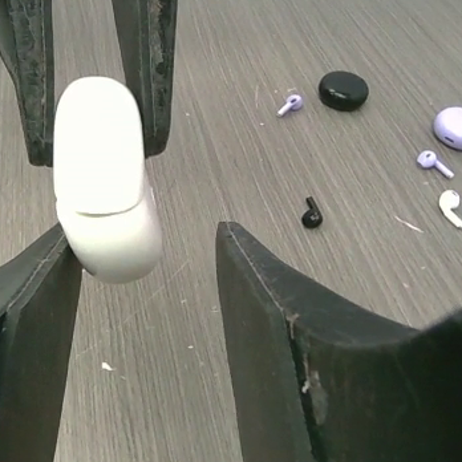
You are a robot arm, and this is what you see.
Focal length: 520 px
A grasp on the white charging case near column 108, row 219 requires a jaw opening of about 0.8 inches.
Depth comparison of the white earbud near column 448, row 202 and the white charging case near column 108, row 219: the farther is the white earbud.
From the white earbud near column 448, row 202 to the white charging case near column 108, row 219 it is 16.4 inches.
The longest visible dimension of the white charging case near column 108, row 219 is 1.9 inches.
